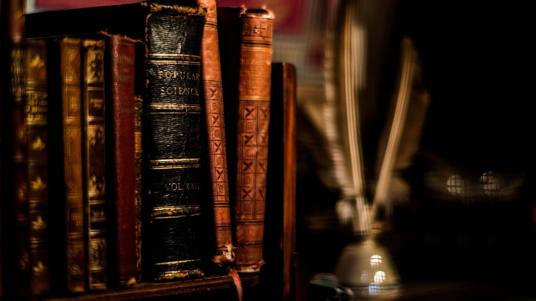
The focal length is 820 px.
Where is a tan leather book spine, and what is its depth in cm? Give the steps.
Position in the image: (251, 137)
Endpoints: (247, 270), (260, 9)
Span in the image = √((260 - 247)² + (270 - 9)²) = 261 px
True span ≈ 23.8 cm
Depth = focal length · true span / span in the image = 820 · 23.8 / 261 = 74.8 cm
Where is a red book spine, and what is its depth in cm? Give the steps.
Position in the image: (123, 155)
Endpoints: (121, 37), (125, 284)
Span in the image = √((125 - 121)² + (284 - 37)²) = 247 px
True span ≈ 19.9 cm
Depth = focal length · true span / span in the image = 820 · 19.9 / 247 = 66.1 cm
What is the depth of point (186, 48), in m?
0.687
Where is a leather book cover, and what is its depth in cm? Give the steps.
Position in the image: (174, 138)
Endpoints: (174, 6), (174, 278)
Span in the image = 278 - 6 = 272 px
True span ≈ 22.8 cm
Depth = focal length · true span / span in the image = 820 · 22.8 / 272 = 68.7 cm
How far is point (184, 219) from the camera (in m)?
0.688
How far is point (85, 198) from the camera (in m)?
0.646
